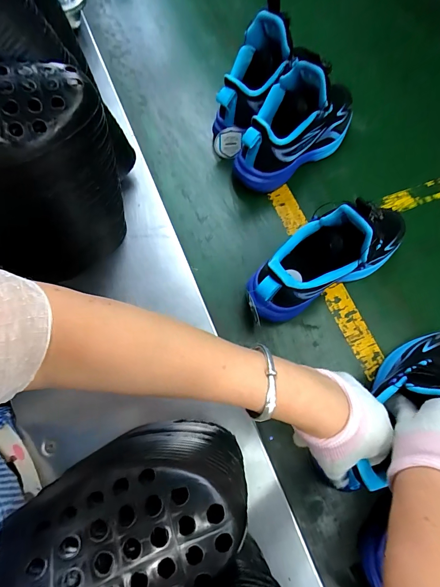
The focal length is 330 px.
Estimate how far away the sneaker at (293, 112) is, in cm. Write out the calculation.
Edge pixels: (327, 66), (250, 189)
Physical span parallel to the image plane ≈ 20.1 cm
Span in the image = √((327 - 250)² + (189 - 66)²) = 145 px
Depth = focal length × physical span / span in the image = 330 × 20.1 / 145 = 45.7 cm
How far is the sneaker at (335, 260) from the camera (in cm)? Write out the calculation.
Edge pixels: (247, 303), (402, 216)
Physical span parallel to the image plane ≈ 20.9 cm
Span in the image = √((402 - 247)² + (303 - 216)²) = 178 px
Depth = focal length × physical span / span in the image = 330 × 20.9 / 178 = 38.7 cm
